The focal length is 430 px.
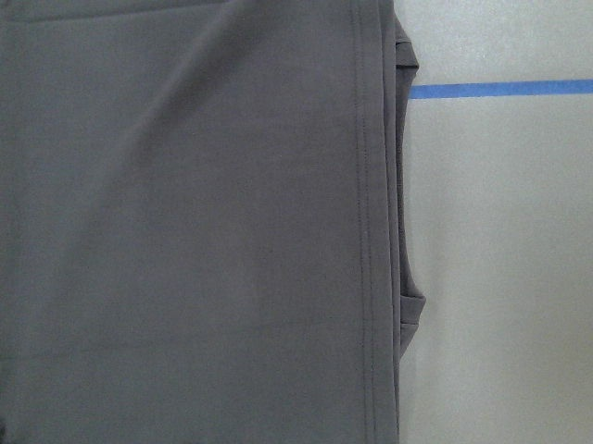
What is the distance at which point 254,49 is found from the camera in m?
0.33

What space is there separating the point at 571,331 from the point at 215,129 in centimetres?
28.9

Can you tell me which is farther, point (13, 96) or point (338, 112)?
point (13, 96)

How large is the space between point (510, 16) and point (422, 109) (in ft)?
0.30

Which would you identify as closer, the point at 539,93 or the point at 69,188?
the point at 539,93

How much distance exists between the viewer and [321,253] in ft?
1.01

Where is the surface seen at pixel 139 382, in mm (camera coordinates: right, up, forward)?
(-119, -122, 323)

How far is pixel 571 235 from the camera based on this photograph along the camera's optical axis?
0.29m

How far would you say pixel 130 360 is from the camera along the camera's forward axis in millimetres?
326

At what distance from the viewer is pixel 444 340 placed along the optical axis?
0.30m

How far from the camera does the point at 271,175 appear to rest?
32.0cm

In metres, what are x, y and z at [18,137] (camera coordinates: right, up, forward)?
(-0.231, 0.069, 0.353)

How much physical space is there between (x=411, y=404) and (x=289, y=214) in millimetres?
158

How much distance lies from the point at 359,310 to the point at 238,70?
20.3cm

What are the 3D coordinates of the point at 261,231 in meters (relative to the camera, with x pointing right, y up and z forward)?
(-0.027, -0.008, 0.317)

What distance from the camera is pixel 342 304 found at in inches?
11.89

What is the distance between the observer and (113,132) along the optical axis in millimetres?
342

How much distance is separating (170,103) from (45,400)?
25.3 cm

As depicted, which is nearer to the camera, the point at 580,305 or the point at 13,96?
the point at 580,305

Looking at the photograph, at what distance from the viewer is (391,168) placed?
30.6 centimetres

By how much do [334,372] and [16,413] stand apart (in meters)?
0.26
